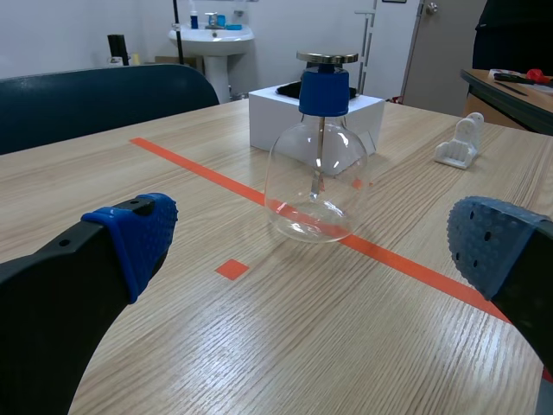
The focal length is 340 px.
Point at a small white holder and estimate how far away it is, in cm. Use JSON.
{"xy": [458, 153], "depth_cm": 47.4}
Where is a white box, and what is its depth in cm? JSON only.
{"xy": [275, 112], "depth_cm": 45.3}
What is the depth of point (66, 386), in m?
0.07
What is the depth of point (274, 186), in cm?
29.2
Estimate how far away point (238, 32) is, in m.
2.40
